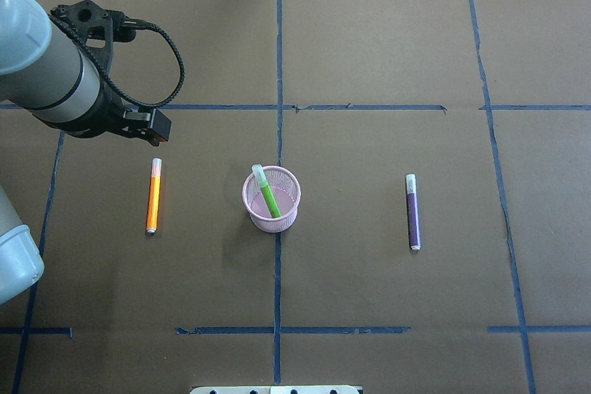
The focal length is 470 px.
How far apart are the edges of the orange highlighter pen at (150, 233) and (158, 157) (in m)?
0.137
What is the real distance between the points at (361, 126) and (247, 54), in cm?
26.8
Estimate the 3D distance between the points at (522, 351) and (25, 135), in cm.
93.3
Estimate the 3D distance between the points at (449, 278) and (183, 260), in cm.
44.6
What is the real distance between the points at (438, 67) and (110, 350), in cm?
77.7
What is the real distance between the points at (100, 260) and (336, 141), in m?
0.461
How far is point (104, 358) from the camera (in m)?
0.738
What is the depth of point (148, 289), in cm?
77.7
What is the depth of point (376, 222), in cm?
82.0
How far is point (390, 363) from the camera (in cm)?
73.9
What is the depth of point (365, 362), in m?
0.738
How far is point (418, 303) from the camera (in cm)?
77.1
